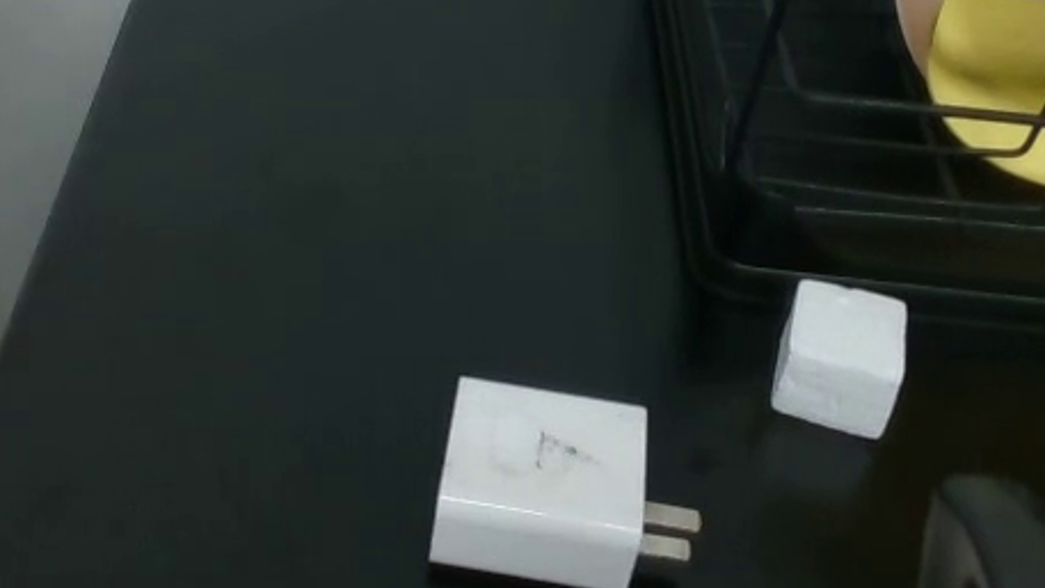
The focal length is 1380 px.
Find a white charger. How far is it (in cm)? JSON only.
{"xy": [540, 481], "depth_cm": 35.9}
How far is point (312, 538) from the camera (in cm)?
37.3
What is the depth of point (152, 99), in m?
0.521
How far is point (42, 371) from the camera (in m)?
0.409
